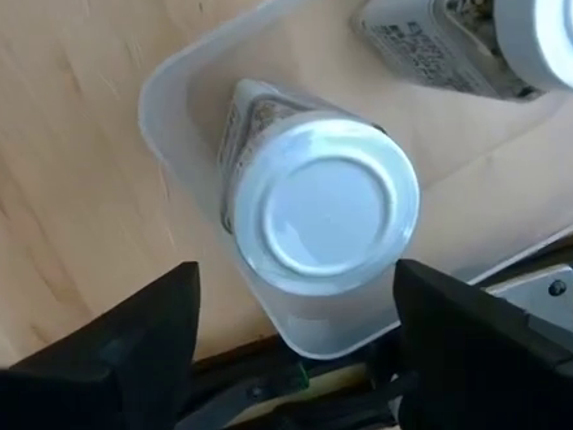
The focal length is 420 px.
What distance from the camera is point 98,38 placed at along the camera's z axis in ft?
0.562

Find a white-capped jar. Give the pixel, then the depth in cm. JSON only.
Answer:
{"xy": [322, 212], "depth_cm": 9.8}

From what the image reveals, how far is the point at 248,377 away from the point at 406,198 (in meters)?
0.158

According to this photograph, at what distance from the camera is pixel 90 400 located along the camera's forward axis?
0.155ft

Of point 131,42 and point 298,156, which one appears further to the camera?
point 131,42

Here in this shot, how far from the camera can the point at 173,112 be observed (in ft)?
0.615

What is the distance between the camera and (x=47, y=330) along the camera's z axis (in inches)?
8.50

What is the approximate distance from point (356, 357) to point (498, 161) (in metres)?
0.127

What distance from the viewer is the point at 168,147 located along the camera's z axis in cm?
19.3

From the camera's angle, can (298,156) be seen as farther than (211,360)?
No

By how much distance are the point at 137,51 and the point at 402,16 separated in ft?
0.357

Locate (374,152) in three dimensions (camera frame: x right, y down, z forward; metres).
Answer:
(0.019, -0.014, 0.095)

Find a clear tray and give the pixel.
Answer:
(182, 105)

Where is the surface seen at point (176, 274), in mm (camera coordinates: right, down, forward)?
(-25, 13, 92)

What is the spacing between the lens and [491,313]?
0.253 feet

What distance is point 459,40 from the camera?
0.388 ft

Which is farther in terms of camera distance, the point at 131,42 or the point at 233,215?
the point at 131,42

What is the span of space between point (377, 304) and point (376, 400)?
5.3 centimetres

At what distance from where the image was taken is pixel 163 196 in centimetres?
20.1
